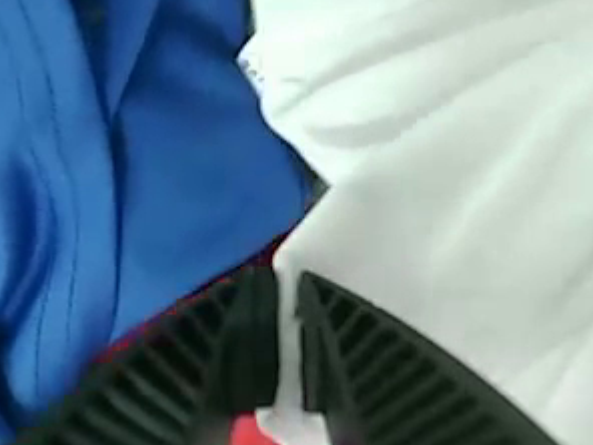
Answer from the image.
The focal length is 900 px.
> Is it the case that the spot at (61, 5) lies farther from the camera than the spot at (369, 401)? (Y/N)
Y
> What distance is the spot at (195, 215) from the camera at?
21.5cm
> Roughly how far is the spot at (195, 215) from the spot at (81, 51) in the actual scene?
4.6cm
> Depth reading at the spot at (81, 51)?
20.4cm
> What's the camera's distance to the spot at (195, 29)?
22.3cm
